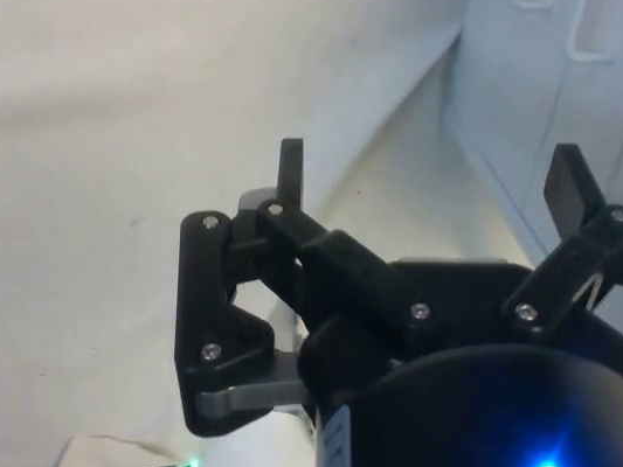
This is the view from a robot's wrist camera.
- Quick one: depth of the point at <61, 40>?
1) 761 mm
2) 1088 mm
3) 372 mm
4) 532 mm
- 4
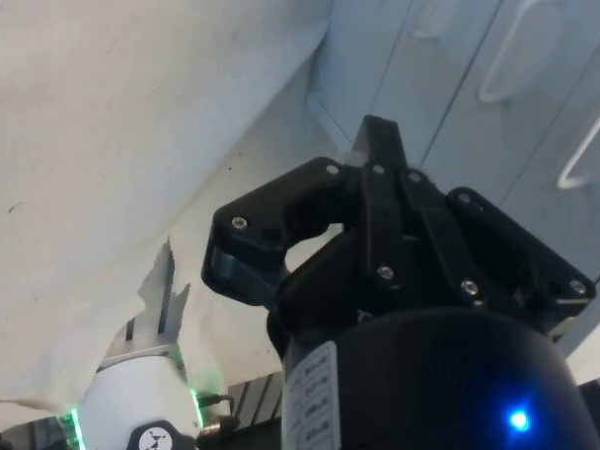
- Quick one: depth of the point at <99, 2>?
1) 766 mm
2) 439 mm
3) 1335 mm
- 2
